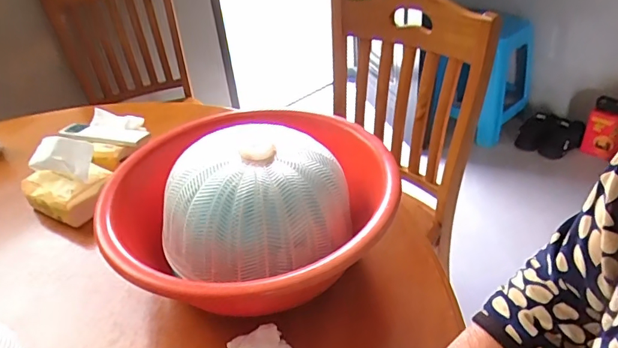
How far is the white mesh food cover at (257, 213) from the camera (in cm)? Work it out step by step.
Endpoints: (163, 204), (350, 205)
Real size ~ 22.8 cm
Apparent size = sqrt((350 - 163)**2 + (205 - 204)**2) = 187 px
Focal length ~ 470 px
Depth = focal length * real size / apparent size = 470 * 22.8 / 187 = 57.3 cm
